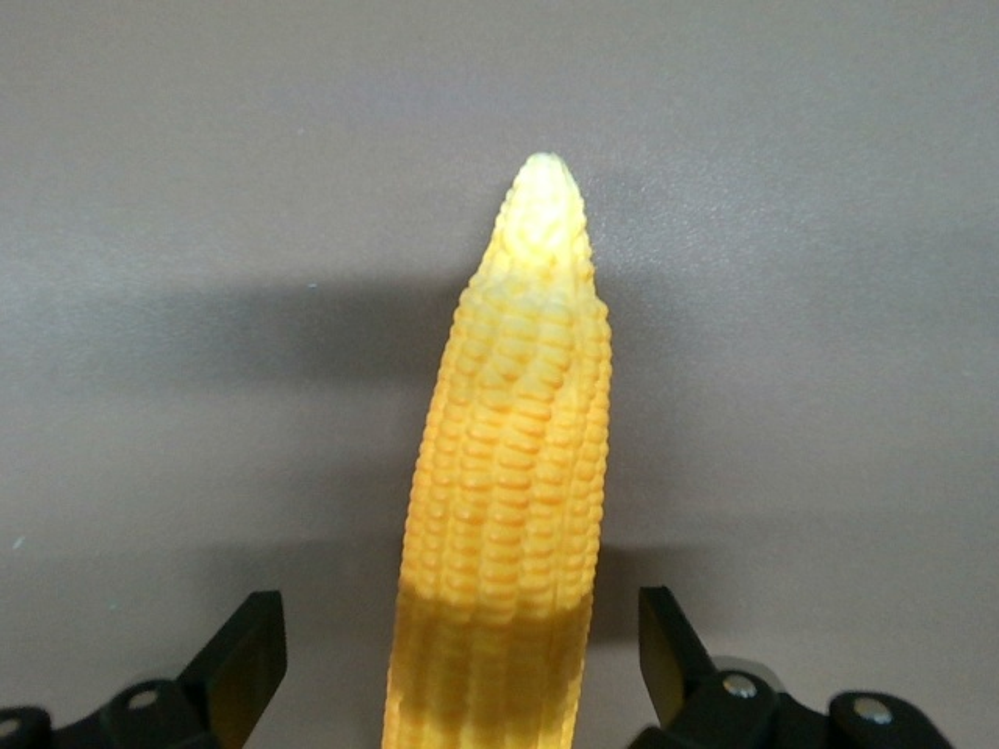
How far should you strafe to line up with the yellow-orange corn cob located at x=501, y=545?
Right 10 millimeters.
